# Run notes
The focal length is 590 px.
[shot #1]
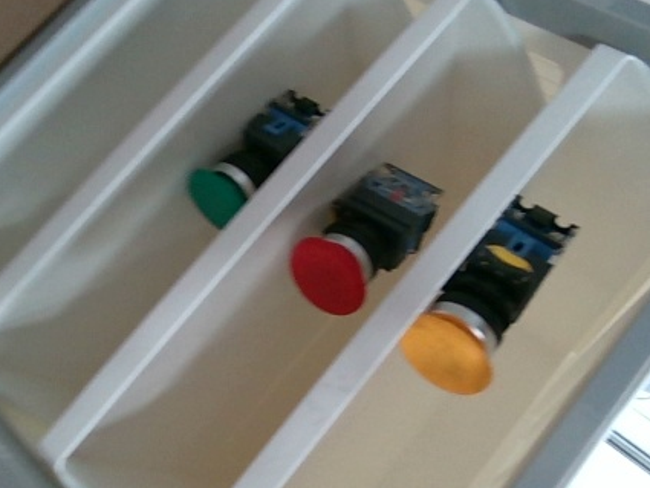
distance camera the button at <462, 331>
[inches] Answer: The depth is 8.4 inches.
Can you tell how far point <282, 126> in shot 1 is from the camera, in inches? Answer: Depth: 12.0 inches.
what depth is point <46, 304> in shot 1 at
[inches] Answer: 10.0 inches.
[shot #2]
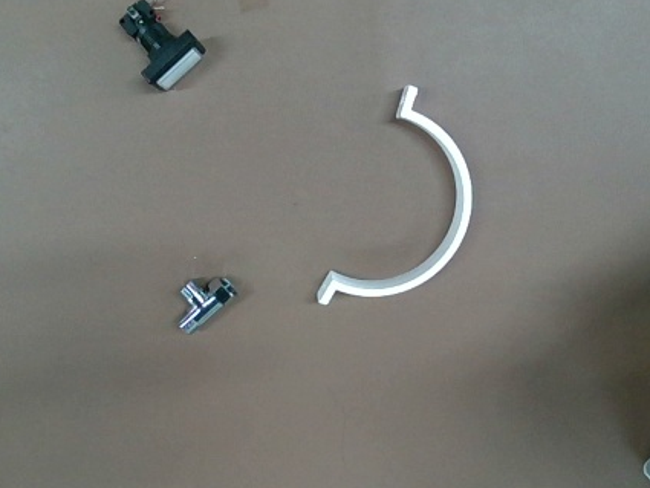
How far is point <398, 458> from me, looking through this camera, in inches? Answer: Approximately 22.3 inches.
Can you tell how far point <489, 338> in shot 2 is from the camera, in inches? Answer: Roughly 21.6 inches from the viewpoint.
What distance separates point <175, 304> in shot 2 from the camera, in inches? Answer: Approximately 20.6 inches.
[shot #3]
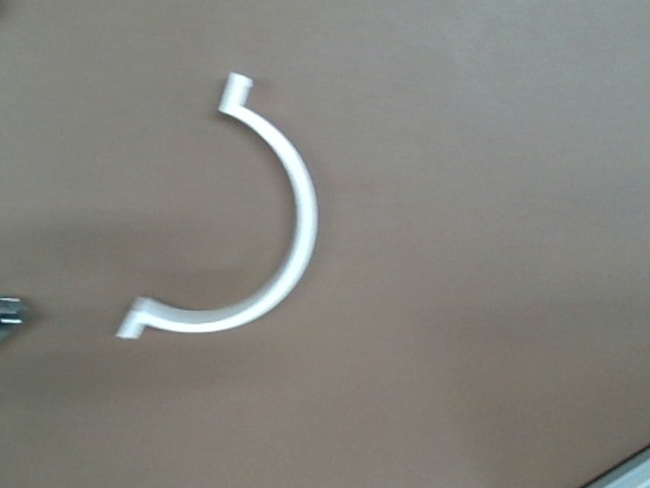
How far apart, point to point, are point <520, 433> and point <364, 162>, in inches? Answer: ~10.0 inches
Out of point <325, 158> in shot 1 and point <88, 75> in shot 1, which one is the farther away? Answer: Point <88, 75> in shot 1 is the farther one.
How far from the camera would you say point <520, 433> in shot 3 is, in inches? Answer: Roughly 18.8 inches.
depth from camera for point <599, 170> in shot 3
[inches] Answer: 17.4 inches.
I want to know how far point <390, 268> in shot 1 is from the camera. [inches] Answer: Maybe 10.7 inches.
